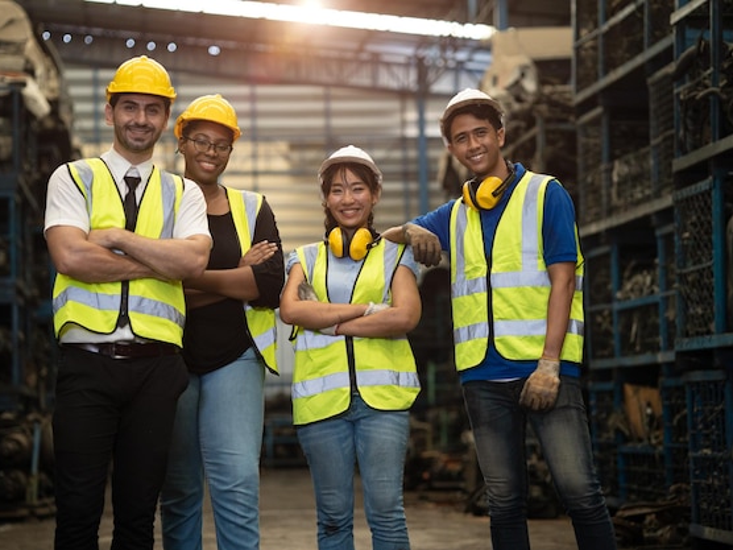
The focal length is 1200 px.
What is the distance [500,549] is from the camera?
4450mm

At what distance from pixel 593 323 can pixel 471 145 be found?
6.55m

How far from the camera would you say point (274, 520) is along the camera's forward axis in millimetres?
10883

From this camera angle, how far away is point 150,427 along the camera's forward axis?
13.7 ft

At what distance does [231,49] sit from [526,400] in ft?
81.2

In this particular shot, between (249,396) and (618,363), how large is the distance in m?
6.12

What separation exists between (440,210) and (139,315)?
1.42 m

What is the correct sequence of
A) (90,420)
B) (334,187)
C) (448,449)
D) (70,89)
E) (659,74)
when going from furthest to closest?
(70,89) > (448,449) > (659,74) > (334,187) > (90,420)

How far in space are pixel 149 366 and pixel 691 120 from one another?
482 centimetres

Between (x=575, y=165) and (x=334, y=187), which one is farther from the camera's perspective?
(x=575, y=165)

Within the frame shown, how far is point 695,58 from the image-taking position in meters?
7.79

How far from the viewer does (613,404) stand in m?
10.5

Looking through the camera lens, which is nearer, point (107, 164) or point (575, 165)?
point (107, 164)

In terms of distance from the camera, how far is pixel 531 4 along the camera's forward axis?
24.9m

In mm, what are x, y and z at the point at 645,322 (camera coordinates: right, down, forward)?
(2297, 391, 9898)

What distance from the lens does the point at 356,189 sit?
4.88 meters

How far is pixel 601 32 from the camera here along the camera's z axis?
34.3 feet

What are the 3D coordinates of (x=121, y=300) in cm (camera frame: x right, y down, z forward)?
(-86, 9, 419)

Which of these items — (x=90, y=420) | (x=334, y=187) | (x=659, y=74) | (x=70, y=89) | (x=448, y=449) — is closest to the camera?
(x=90, y=420)

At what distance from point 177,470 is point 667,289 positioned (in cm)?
568

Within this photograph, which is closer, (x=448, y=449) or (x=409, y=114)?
(x=448, y=449)

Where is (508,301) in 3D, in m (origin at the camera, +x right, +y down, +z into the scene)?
(0.54, 0.10, 4.54)

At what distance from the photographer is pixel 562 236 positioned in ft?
14.8
